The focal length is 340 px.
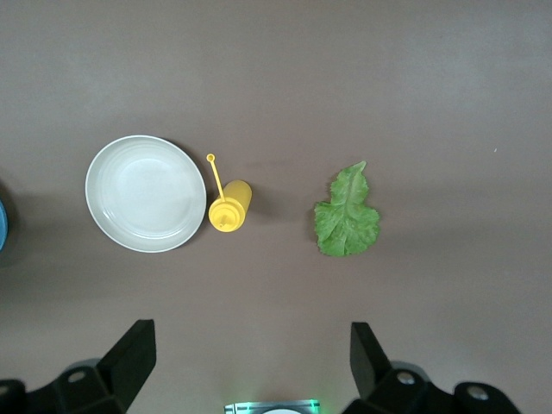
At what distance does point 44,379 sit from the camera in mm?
668

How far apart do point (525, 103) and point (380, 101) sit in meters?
0.239

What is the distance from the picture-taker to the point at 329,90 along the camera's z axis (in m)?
0.532

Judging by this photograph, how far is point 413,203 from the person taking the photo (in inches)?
22.89

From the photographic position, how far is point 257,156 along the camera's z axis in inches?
21.98

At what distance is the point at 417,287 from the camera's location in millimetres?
622

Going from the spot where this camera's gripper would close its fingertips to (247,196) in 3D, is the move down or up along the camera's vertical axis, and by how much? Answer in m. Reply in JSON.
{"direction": "up", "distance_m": 0.079}

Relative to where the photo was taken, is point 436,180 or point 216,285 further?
point 216,285

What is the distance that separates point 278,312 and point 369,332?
1.709 feet

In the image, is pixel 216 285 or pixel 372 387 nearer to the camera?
pixel 372 387

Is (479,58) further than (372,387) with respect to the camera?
Yes

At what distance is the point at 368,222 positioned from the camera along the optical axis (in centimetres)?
57.1

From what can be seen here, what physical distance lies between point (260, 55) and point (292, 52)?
0.168 ft

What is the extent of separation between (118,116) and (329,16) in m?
0.369

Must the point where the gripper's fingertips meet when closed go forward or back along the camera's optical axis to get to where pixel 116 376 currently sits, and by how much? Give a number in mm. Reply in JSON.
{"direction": "back", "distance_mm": 50}

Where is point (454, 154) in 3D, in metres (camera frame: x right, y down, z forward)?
(0.297, -0.091, 0.560)

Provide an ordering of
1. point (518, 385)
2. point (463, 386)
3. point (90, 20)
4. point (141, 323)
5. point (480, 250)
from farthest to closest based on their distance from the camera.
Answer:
point (518, 385) → point (480, 250) → point (90, 20) → point (141, 323) → point (463, 386)

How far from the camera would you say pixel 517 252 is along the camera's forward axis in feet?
1.989

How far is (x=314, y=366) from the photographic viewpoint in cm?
66.6

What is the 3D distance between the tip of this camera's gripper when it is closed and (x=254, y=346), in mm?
533

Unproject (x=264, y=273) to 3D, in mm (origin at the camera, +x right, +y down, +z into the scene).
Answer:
(-25, 120, 613)

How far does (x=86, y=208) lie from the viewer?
0.579m

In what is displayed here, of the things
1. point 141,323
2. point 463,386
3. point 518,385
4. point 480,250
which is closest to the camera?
point 463,386

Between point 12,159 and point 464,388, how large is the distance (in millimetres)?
694

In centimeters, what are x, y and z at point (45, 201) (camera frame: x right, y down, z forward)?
(-40.5, -1.2, 57.5)

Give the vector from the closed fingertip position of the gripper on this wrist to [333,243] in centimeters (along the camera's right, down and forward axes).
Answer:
(10.7, 0.2, 41.7)

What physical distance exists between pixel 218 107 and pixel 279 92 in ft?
0.328
